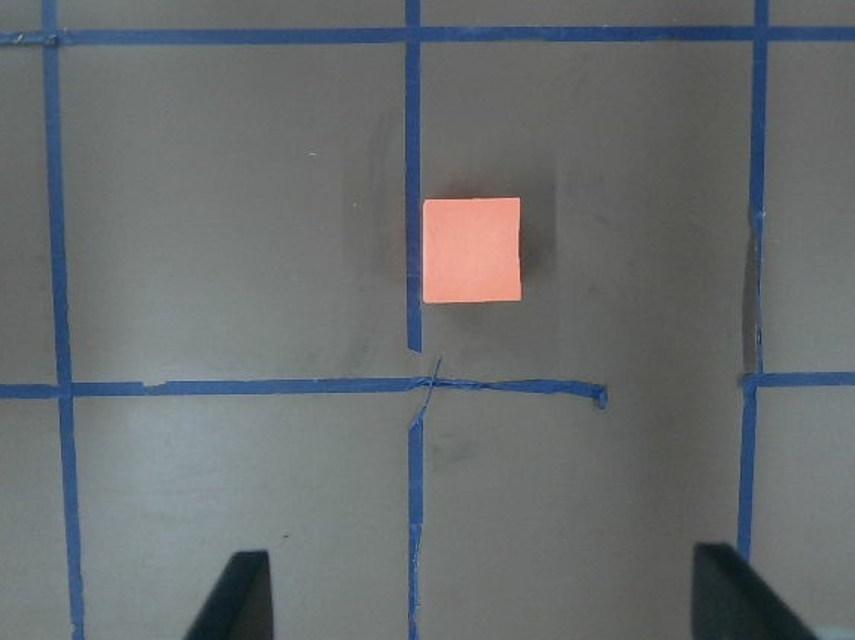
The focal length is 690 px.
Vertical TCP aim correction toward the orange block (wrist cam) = up
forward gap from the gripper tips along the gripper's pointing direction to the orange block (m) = 0.270
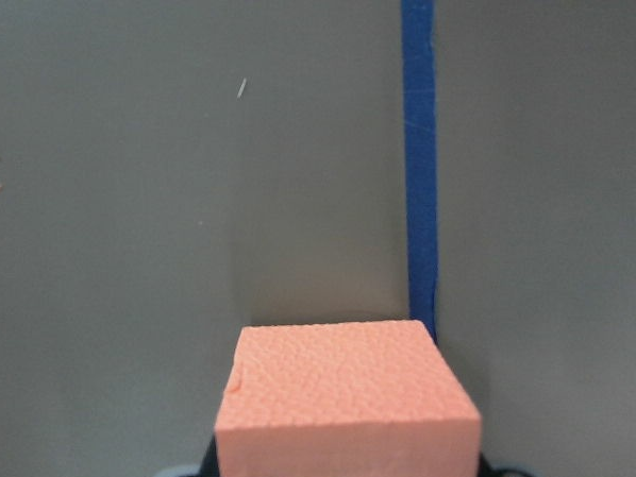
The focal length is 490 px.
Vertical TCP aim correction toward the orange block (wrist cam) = up
